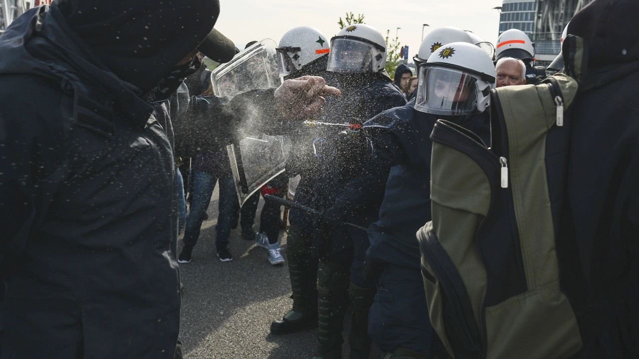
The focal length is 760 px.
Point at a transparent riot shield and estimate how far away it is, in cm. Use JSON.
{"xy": [254, 146], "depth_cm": 350.3}
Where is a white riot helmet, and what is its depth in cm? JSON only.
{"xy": [456, 81], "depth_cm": 300.4}
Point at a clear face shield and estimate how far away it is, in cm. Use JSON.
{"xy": [445, 92], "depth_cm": 299.0}
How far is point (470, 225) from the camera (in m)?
2.162
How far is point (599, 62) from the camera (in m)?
2.102
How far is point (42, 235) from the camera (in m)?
2.030
